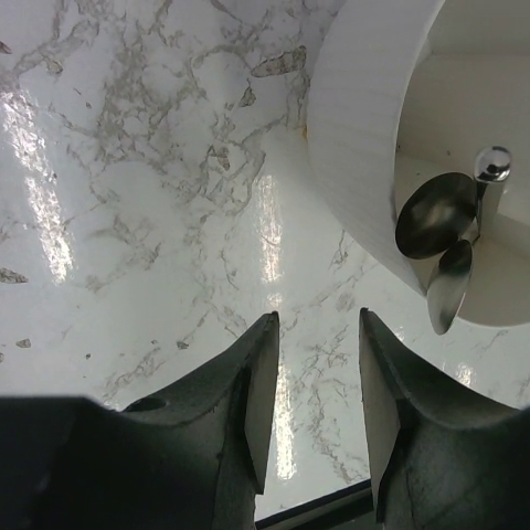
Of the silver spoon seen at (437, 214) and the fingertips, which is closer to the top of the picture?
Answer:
The silver spoon seen at (437, 214).
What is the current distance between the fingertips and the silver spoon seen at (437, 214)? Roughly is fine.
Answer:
2 inches.
